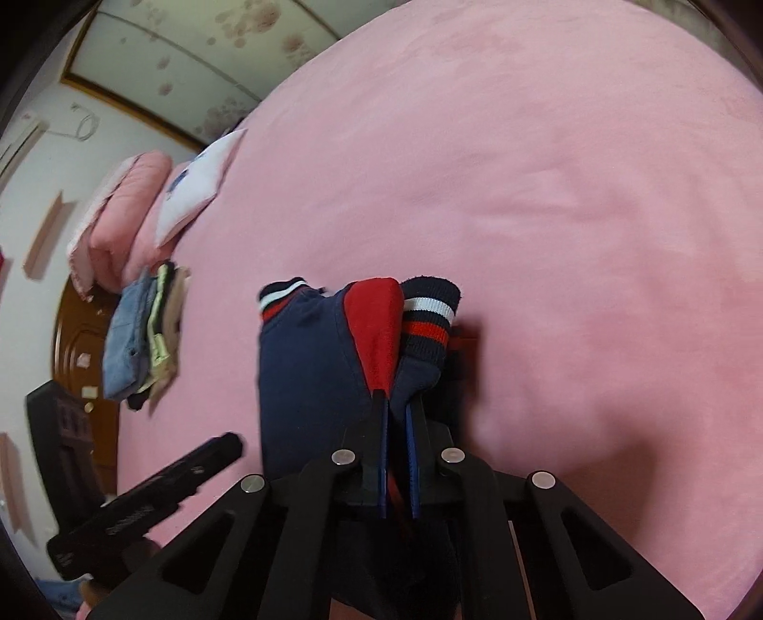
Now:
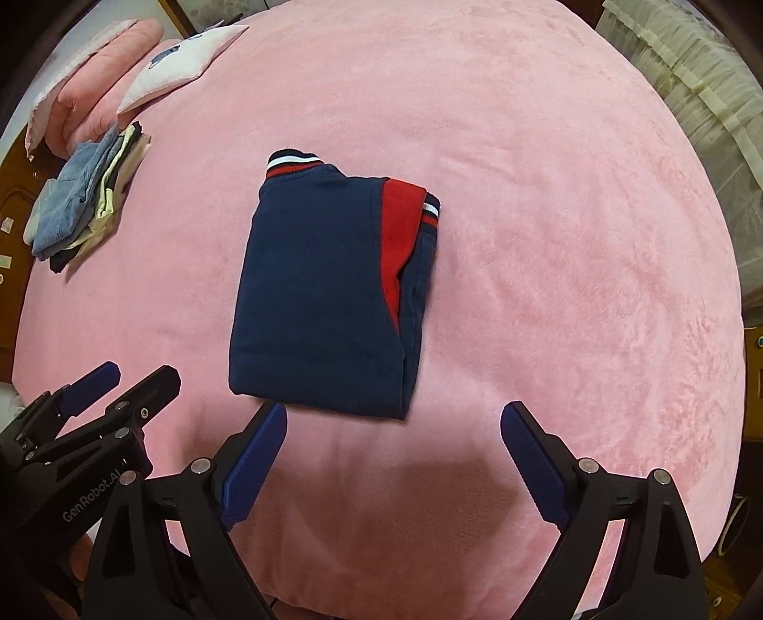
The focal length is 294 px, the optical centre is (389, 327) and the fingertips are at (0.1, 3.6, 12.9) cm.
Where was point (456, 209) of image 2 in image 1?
[518, 303]
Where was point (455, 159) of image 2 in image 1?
[492, 214]
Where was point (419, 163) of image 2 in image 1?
[446, 239]
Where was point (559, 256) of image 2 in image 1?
[684, 330]
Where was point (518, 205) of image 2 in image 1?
[604, 261]
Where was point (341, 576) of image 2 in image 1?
out of view
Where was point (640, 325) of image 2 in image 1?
out of view
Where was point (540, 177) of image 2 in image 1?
[617, 195]
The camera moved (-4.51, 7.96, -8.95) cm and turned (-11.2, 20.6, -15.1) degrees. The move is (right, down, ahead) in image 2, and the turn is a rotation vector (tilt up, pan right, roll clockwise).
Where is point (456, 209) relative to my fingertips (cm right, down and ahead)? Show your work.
In image 1: (518, 303)
Lens distortion: too large to triangulate
Depth by eye ~ 24.2 cm
Right of the camera ~ 5.9 cm
Down from the camera ~ -10.5 cm
Offset = (right, down, depth) - fingertips = (5.9, -10.5, 24.2) - (0.1, 3.6, 12.9) = (5.8, -14.1, 11.3) cm
Between the fingers? no
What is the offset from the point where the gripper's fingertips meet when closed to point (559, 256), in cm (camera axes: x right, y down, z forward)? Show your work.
In image 1: (684, 330)
Lens distortion: too large to triangulate
Depth by eye ~ 22.6 cm
Right of the camera ~ 15.2 cm
Down from the camera ~ -6.3 cm
Offset = (right, down, depth) - fingertips = (15.2, -6.3, 22.6) - (0.1, 3.6, 12.9) = (15.1, -9.9, 9.7) cm
Between the fingers? no
